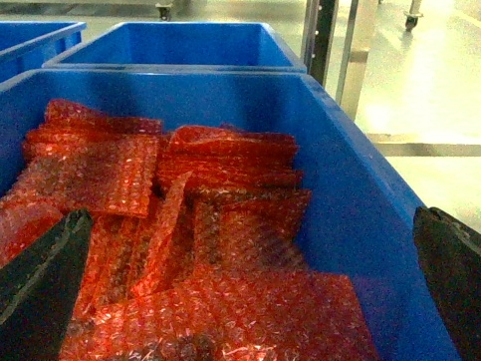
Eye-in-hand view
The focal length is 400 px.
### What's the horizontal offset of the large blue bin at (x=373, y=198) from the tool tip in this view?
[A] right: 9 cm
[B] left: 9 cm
A

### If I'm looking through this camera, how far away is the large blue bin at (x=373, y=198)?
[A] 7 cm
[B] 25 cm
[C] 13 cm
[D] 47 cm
B

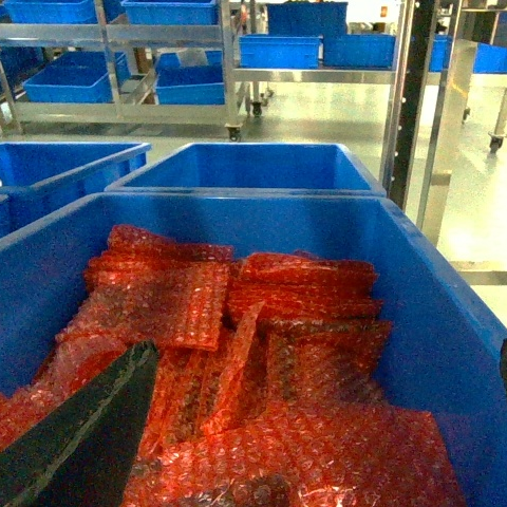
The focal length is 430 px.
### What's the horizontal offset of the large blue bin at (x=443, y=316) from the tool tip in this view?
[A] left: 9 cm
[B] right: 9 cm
B

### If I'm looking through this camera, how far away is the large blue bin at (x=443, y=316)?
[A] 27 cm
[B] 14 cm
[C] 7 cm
A

